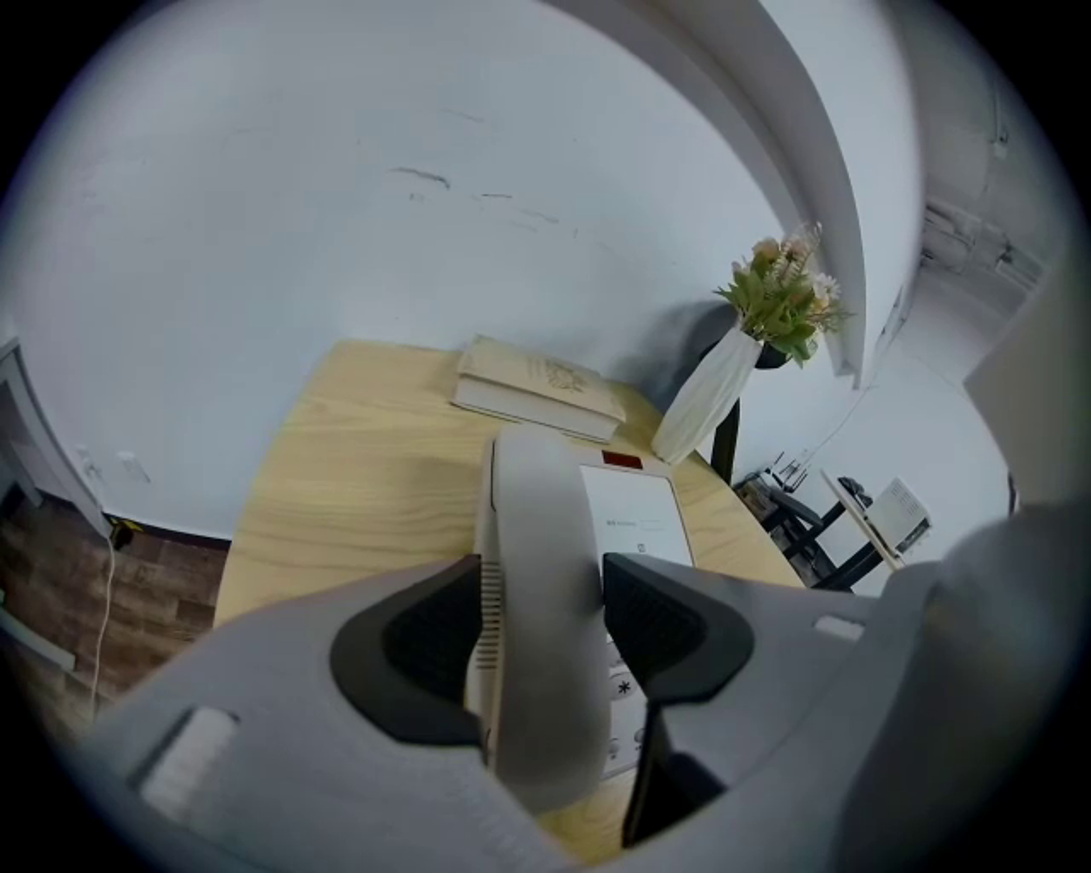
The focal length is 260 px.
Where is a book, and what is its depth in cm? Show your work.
Pixel: (531, 389)
Edge pixels: (455, 367), (625, 414)
Apparent span = √((625 - 455)² + (414 - 367)²) = 176 px
Actual span ≈ 22.7 cm
Depth = focal length · actual span / apparent span = 260 · 22.7 / 176 = 33.5 cm
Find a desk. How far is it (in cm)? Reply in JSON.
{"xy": [334, 497], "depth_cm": 16.9}
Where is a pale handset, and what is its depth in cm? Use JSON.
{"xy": [541, 527], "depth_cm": 8.9}
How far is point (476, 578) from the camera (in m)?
0.079
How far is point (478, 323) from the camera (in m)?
0.411
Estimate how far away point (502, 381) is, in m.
0.298
